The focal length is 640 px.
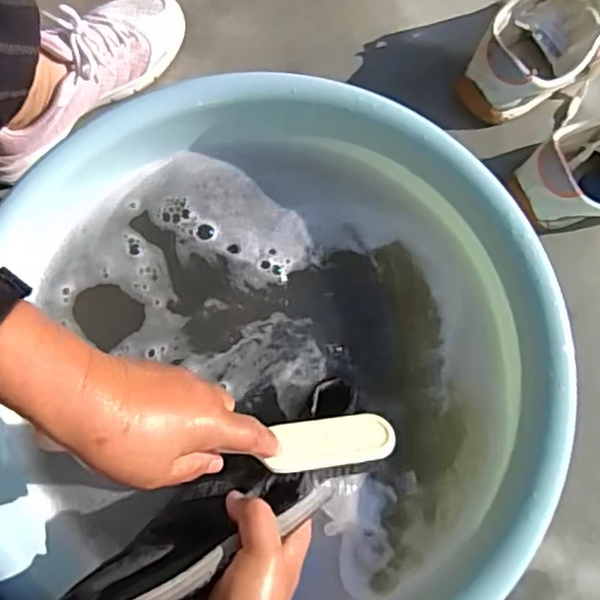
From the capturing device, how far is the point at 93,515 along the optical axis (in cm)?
49.2

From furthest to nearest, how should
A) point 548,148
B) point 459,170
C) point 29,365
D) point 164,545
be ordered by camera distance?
point 548,148, point 459,170, point 164,545, point 29,365

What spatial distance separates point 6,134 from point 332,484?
42.1 centimetres

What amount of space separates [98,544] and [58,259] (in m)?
0.222

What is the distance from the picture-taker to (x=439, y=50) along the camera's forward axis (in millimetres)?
680

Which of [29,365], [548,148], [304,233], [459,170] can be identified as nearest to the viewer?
[29,365]

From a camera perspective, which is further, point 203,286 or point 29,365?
point 203,286

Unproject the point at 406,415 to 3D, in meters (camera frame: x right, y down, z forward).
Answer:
(0.083, 0.090, 0.514)

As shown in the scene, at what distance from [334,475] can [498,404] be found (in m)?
0.137

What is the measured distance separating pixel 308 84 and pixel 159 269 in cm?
19.2

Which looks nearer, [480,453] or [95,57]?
[480,453]

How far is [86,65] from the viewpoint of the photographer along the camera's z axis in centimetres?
57.6

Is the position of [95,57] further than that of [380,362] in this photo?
Yes

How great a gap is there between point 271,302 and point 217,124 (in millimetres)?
152

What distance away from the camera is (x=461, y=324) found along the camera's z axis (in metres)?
0.517

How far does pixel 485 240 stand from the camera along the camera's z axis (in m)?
0.491

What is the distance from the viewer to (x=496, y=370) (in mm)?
503

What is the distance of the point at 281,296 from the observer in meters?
0.523

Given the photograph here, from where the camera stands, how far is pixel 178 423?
0.366 m

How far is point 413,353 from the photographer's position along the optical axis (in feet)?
1.704

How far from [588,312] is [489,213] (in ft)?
0.696

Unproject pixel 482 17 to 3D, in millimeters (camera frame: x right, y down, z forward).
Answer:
(196, -306, 688)

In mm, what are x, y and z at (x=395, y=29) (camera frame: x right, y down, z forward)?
(103, -294, 688)
